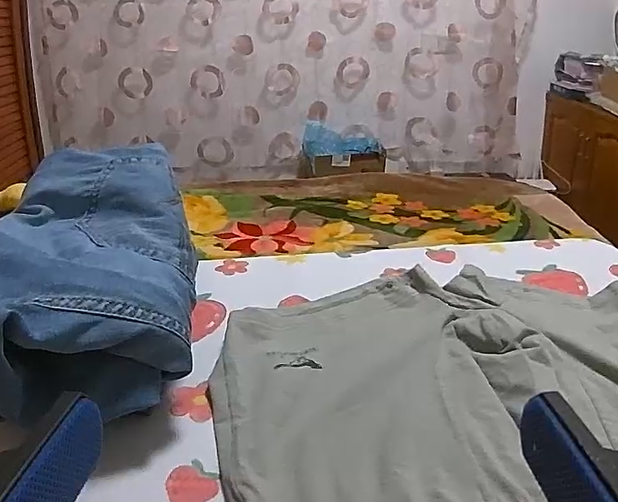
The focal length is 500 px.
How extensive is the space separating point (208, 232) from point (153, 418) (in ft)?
3.181

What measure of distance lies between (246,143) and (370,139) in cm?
53.4

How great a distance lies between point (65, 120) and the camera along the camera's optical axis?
6.663 feet

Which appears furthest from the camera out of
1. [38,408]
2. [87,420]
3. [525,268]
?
[525,268]

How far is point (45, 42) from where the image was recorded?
6.131 ft

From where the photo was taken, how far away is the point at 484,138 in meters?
2.168

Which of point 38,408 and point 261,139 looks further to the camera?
point 261,139

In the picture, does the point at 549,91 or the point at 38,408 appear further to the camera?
the point at 549,91

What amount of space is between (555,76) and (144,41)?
1854 millimetres

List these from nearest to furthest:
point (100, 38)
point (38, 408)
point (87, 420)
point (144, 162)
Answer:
point (87, 420) → point (38, 408) → point (144, 162) → point (100, 38)

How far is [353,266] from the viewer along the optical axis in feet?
1.695

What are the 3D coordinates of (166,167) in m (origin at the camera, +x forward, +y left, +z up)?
(0.431, 0.125, 0.074)

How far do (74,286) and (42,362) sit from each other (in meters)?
0.049

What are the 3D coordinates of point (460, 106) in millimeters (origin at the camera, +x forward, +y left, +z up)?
(2115, -669, 643)

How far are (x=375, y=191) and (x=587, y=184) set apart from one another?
1.035 meters

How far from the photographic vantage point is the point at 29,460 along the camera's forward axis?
0.256 ft

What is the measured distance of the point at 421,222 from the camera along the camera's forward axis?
52.87 inches

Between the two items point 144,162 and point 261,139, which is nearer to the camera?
point 144,162

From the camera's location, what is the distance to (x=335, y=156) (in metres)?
2.048

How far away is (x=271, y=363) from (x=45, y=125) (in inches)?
84.22

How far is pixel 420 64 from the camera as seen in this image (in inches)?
80.65

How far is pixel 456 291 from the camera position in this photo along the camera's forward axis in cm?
44.9

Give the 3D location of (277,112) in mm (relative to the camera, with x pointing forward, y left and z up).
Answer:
(2107, 136, 593)
